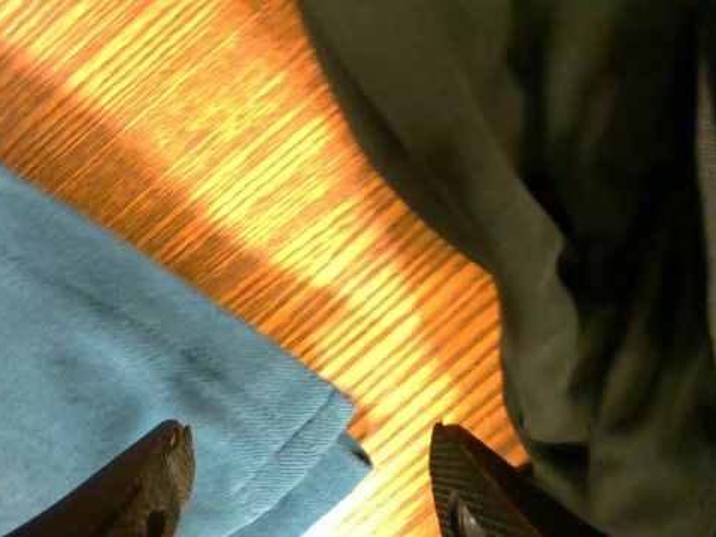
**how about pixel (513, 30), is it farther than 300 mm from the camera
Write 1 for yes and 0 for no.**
0

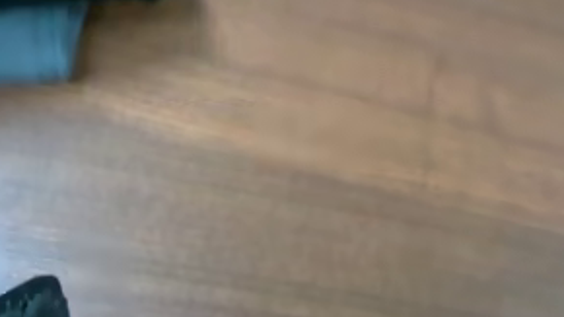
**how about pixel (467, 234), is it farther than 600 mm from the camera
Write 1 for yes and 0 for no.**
0

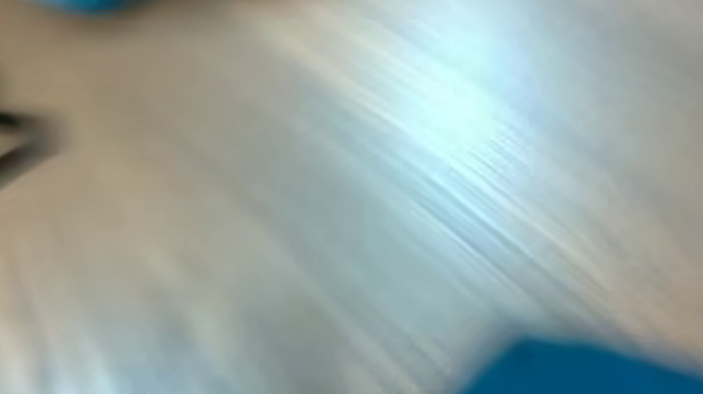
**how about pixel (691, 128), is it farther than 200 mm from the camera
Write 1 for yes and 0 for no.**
1

